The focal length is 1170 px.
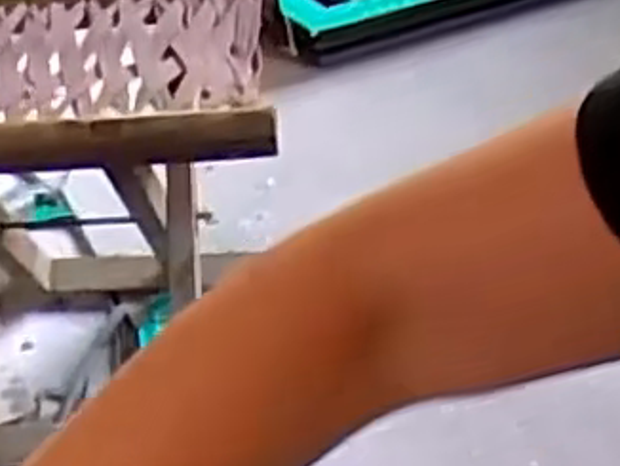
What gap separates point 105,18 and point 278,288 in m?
0.49

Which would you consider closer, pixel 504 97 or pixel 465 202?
pixel 465 202

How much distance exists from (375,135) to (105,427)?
973mm

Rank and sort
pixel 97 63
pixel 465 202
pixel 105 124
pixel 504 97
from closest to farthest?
pixel 465 202
pixel 105 124
pixel 97 63
pixel 504 97

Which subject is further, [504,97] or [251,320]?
[504,97]

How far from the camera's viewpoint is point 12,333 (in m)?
0.98

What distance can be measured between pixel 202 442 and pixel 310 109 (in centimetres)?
94.4

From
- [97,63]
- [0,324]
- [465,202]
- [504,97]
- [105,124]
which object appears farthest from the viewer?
[504,97]

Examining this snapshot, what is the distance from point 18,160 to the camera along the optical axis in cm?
71.0

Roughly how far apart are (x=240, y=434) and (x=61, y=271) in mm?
639

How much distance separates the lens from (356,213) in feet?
1.29

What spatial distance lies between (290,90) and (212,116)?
61.6cm

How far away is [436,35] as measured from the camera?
137.2 centimetres

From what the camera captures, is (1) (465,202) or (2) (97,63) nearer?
(1) (465,202)

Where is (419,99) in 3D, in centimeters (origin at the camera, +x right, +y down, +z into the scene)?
(12.3, -15.0, 135.7)

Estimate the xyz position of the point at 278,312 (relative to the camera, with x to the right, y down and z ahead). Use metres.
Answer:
(-0.010, 0.026, 0.388)

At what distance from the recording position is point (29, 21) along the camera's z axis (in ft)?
2.80

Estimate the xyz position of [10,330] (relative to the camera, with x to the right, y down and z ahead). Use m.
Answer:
(-0.256, 0.082, 0.984)

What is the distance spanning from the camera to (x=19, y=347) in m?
0.97

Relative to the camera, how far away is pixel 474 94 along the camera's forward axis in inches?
54.68

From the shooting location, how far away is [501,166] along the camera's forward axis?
365mm

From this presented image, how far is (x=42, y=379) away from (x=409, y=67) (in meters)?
0.62

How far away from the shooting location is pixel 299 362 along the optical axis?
38.9cm
